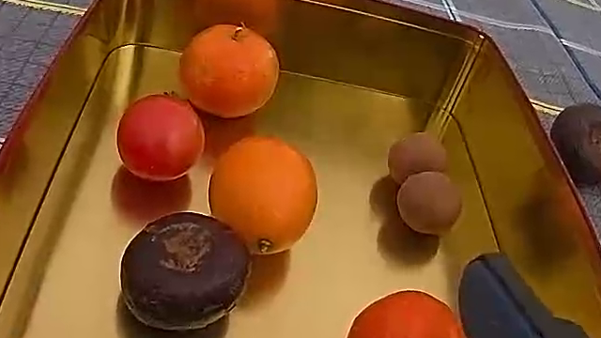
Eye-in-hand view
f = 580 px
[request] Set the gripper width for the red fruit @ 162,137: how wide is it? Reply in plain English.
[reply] Measured across, the red fruit @ 162,137 comes to 0.030 m.
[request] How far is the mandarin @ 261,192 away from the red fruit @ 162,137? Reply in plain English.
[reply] The mandarin @ 261,192 and the red fruit @ 162,137 are 0.041 m apart.
